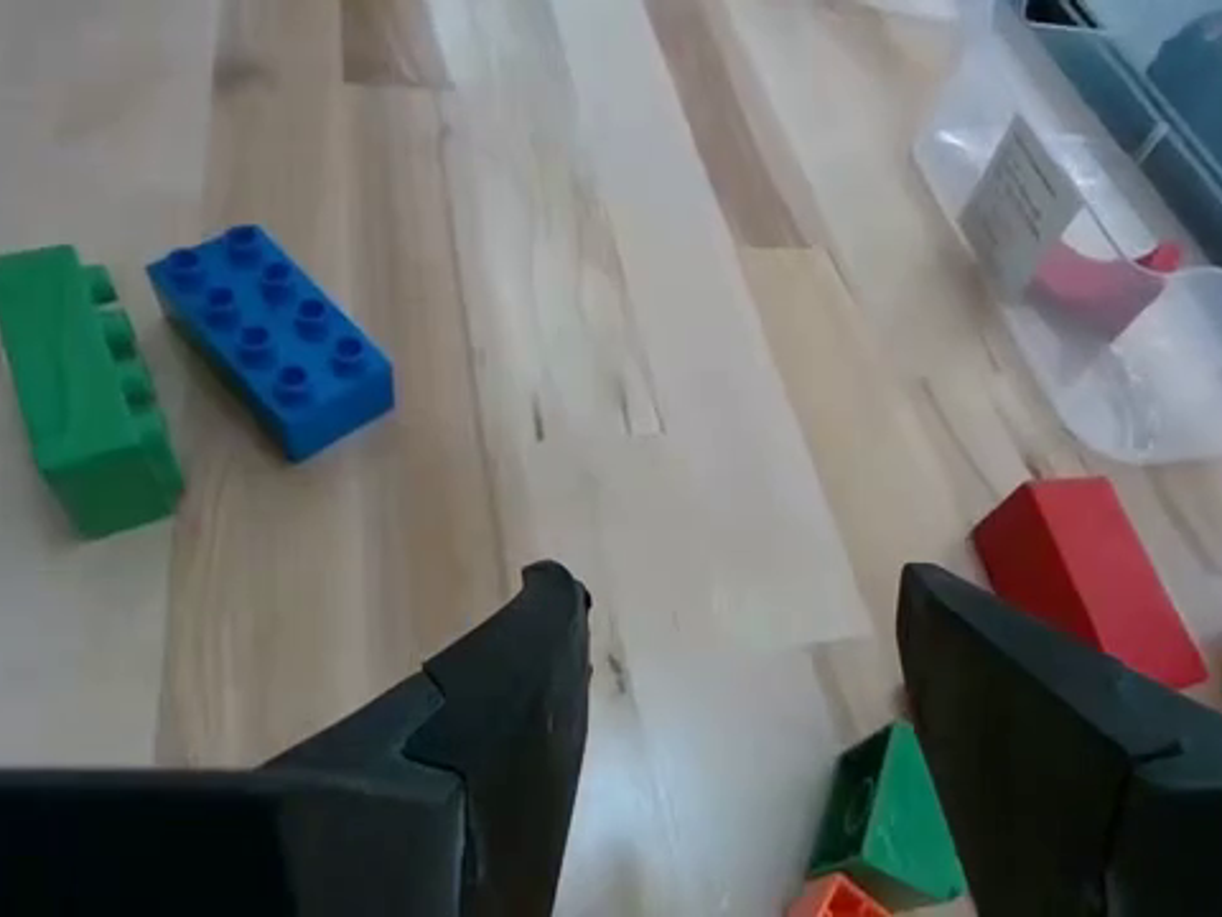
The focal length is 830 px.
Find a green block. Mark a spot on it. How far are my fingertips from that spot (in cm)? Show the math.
Where the fingertips would meet: pixel (741, 607), depth ≈ 10.9 cm
Green block: pixel (98, 429), depth ≈ 17.8 cm
Forward = object depth - fingertip depth = 17.8 - 10.9 = 6.9 cm
Right of the fingertips ≈ -13.3 cm
Down from the fingertips ≈ -2.7 cm
Distance = sqrt(forward^2 + right^2 + down^2) = sqrt(6.9^2 + (-13.3)^2 + (-2.7)^2) = 15.2 cm
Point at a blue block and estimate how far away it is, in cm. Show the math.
Pixel: (250, 309)
Opposite edges: (199, 246), (354, 428)
Size in the image = sqrt((354 - 199)^2 + (428 - 246)^2) = 239 px
True size ≈ 6.7 cm
Depth = focal length * true size / size in the image = 830 * 6.7 / 239 = 23.3 cm
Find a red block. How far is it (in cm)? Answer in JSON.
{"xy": [1070, 571], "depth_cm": 21.7}
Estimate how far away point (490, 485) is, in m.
0.226
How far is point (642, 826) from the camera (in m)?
0.187
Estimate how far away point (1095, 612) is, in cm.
21.2
